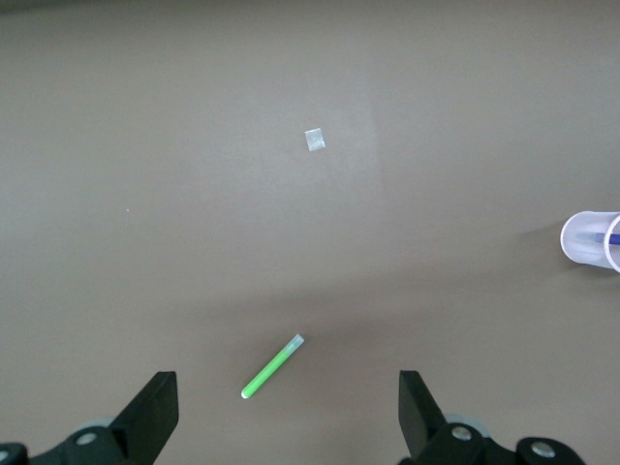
Give the distance from the end effector fingertips to the small pale scrap at (315, 140).
About 449 millimetres

